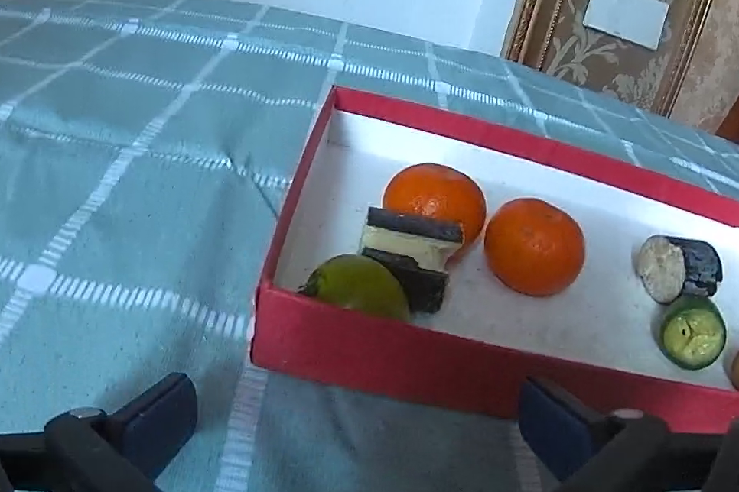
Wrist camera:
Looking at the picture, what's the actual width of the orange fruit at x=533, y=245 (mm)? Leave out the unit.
44
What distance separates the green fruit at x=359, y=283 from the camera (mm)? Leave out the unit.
175
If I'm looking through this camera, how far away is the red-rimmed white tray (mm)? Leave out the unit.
226
